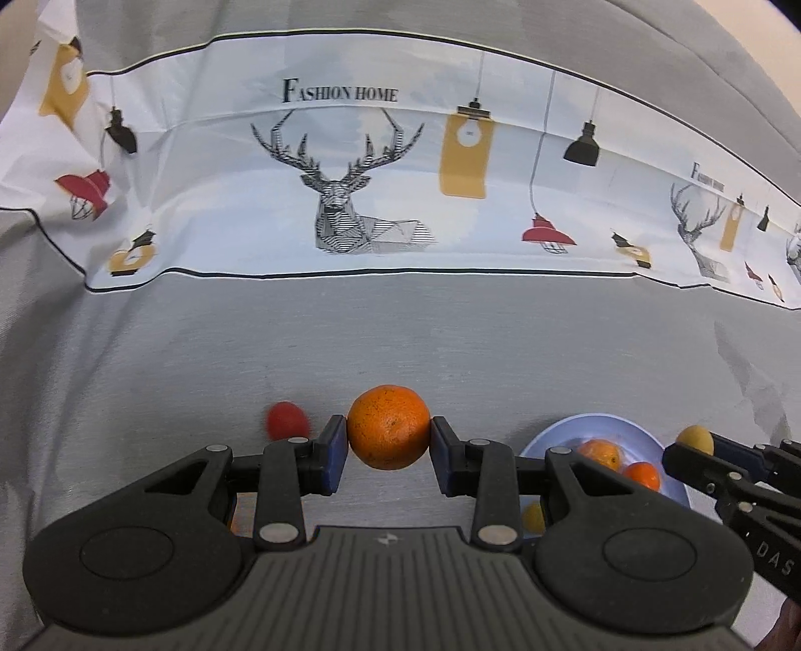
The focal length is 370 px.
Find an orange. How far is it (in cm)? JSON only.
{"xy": [389, 426], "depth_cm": 13.7}
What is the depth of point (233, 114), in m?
0.320
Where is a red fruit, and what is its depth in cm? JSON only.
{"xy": [287, 420], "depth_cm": 23.4}
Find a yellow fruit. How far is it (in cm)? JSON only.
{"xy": [695, 440], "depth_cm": 13.8}
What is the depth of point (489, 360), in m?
0.308
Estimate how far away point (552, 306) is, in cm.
35.4
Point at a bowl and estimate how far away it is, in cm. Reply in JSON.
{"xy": [556, 436], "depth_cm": 25.5}
